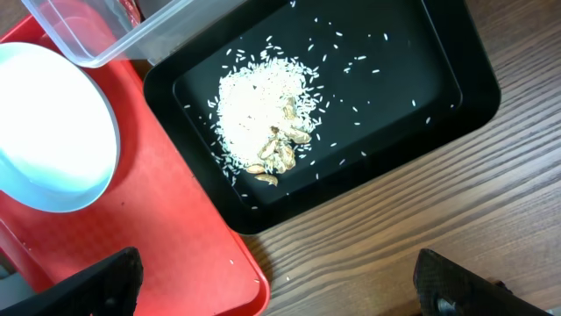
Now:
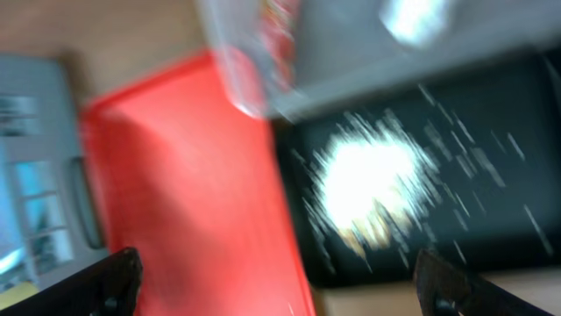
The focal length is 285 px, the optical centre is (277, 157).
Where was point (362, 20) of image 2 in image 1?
out of view
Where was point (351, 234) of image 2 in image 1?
[260, 167]
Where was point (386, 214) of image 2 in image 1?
[285, 137]
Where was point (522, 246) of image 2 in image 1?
[408, 126]
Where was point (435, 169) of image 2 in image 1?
[315, 75]
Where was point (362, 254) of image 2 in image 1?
[277, 184]
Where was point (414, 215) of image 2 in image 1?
[310, 128]
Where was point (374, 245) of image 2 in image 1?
[285, 170]
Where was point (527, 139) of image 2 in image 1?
[388, 22]
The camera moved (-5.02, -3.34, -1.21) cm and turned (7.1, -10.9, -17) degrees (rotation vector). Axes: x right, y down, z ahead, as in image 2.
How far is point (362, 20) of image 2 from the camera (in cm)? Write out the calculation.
In image 1: out of view, so can't triangulate
Estimated depth ≈ 29.1 cm
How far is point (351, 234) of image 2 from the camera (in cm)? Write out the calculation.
In image 1: (260, 167)
Lens distortion: small
Corrected for the turn = (260, 167) rotated by (-7.1, 10.9, 17) degrees = (306, 205)
Disparity in x = 306 - 351 = -45 px
Pixels from centre = 306 - 277 = 29 px
Depth = (focal length × move right - pixels from centre × move ahead) / disparity = (285 × (-5.02) - 29 × (-1.21)) / (-45) = (-1430.7 - (-35.09)) / (-45) = -1395.61 / (-45) = 31.0 cm
